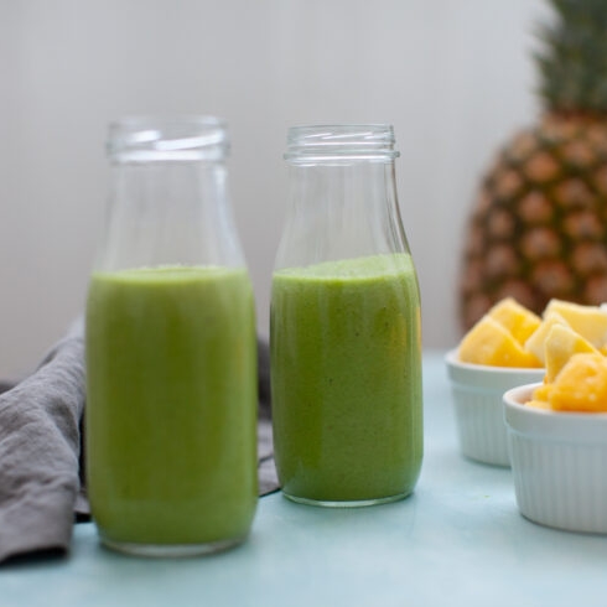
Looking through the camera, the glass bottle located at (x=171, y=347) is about 565 millimeters away.
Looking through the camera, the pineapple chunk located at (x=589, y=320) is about 708 millimeters away.
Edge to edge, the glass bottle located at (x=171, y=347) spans 63 millimeters.
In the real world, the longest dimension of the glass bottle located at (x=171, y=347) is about 163 millimeters.
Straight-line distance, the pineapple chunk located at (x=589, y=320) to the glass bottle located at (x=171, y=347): 231 millimeters.
